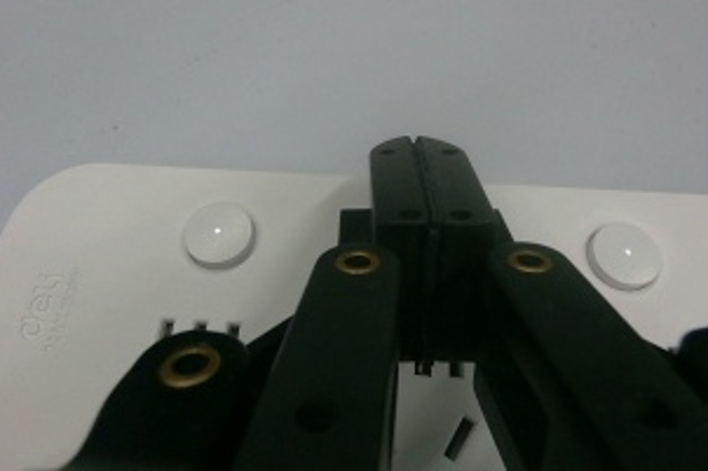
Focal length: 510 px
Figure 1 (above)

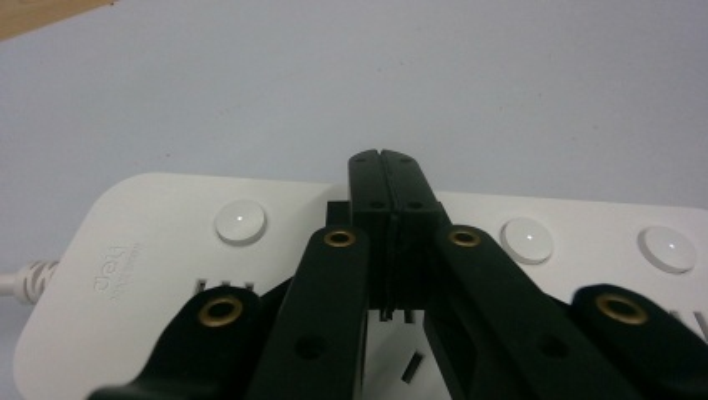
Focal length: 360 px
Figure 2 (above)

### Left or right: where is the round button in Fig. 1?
right

